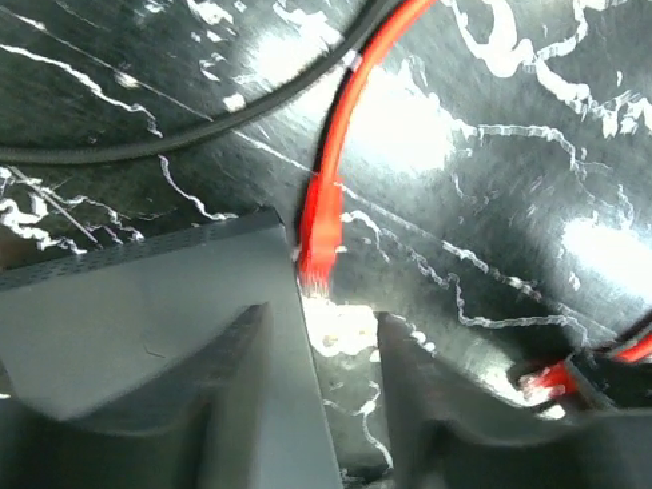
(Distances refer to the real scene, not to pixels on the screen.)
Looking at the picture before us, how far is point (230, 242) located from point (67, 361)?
0.07 meters

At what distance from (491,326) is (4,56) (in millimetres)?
210

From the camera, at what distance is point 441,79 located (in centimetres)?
19.3

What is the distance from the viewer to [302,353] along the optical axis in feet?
0.62

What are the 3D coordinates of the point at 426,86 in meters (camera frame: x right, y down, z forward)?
(0.037, -0.058, 0.193)

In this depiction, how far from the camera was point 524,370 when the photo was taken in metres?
0.24

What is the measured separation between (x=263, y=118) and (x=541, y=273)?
13.7cm

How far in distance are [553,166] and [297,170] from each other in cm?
10.6

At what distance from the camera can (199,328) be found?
0.580 feet

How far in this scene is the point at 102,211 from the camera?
184 millimetres

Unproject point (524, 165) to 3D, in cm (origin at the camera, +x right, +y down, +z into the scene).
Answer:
(8.0, -3.2, 21.1)

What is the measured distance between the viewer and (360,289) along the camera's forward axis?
0.698 ft

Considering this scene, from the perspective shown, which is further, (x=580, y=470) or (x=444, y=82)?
(x=444, y=82)

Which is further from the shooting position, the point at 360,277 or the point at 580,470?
the point at 360,277

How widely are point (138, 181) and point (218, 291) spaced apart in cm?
4.9

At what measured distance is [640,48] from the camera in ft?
0.68

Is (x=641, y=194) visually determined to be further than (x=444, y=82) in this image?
Yes

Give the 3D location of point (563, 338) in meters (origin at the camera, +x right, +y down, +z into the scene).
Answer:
(0.111, 0.044, 0.242)

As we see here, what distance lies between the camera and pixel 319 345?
21.7cm

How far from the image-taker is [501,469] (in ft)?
0.16

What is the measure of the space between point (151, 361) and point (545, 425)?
0.469 ft

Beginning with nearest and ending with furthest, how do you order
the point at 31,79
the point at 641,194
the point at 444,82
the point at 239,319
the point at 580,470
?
the point at 580,470
the point at 239,319
the point at 31,79
the point at 444,82
the point at 641,194

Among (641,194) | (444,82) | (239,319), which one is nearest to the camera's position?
(239,319)
